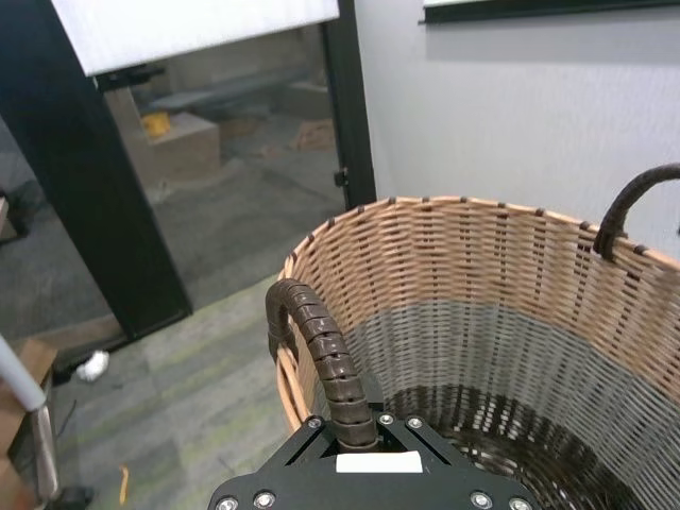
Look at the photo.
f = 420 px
Where along the depth axis is the dark handle at pixel (x=320, y=352), counting from the camera? [cm] Roughly is fine. It may not be in the frame, in which case answer "NOT_FOUND".
Around 10 cm

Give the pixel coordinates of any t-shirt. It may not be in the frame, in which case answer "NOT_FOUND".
NOT_FOUND

The spot at (x=45, y=367): how much farther than the spot at (x=562, y=26)? [cm] Roughly is fine.
Around 36 cm

